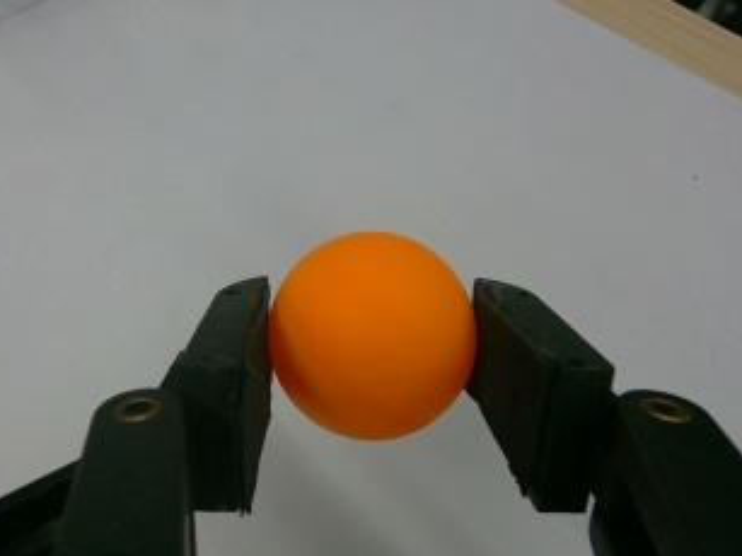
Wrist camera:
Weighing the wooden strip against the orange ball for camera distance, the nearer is the orange ball.
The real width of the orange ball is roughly 0.04 m.
